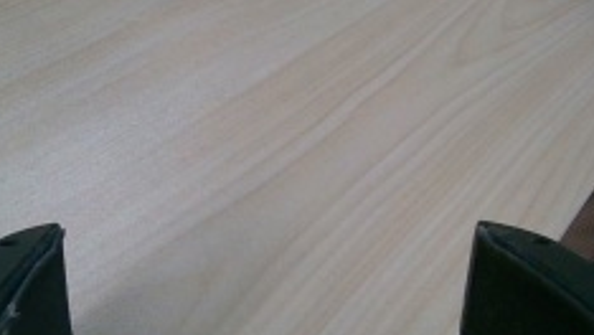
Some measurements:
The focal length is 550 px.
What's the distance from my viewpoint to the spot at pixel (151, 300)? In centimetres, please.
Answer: 13.2 cm.
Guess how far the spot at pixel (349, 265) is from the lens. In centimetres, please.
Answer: 16.4 cm.
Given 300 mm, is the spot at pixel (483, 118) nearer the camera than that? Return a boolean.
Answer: True
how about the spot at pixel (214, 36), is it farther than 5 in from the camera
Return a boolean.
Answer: True
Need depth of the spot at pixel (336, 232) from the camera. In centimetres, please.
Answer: 16.8 cm.
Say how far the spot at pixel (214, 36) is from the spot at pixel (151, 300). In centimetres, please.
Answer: 9.3 cm.
